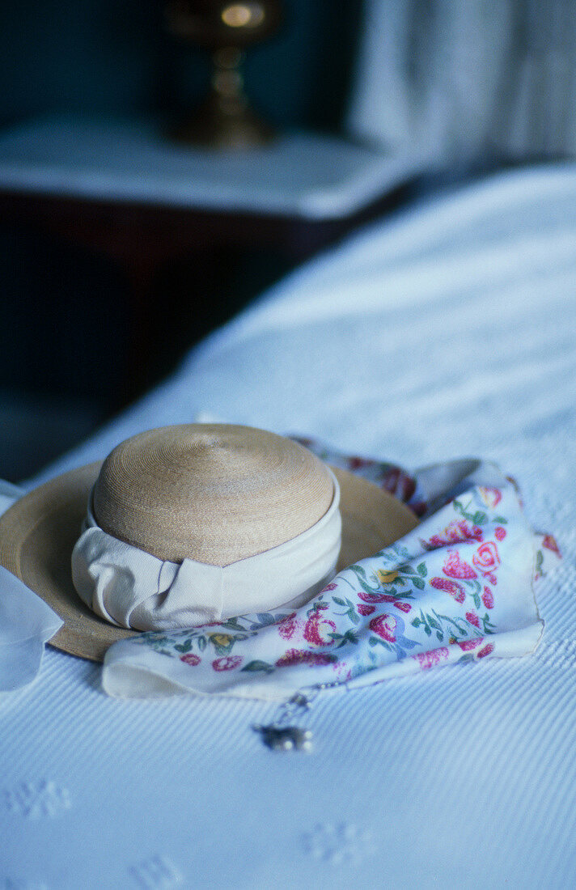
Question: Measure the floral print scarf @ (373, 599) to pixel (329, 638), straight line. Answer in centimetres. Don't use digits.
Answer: five centimetres

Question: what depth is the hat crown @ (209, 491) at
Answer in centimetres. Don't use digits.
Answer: eighty-seven centimetres

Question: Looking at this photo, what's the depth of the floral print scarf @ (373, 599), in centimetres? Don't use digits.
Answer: ninety centimetres

